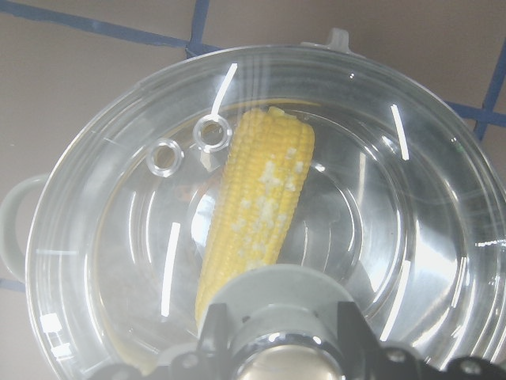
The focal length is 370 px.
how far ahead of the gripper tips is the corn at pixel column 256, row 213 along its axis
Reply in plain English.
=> To be level with the corn at pixel column 256, row 213, the gripper must still advance 72 millimeters.
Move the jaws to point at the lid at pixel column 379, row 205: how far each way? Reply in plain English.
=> The horizontal and vertical correction to target the lid at pixel column 379, row 205 is 77 millimeters to the right and 35 millimeters up.
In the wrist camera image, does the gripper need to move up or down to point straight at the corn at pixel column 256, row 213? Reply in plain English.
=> Aiming the end effector at the corn at pixel column 256, row 213 requires, in the camera image, a move up.
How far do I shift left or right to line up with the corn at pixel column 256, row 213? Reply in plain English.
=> The lateral shift required before the jaws line up with the corn at pixel column 256, row 213 is 11 millimeters to the left.
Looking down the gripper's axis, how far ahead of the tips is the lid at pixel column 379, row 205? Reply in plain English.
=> The forward offset of the lid at pixel column 379, row 205 from the gripper's fingertips along the gripper's pointing direction is 106 millimeters.
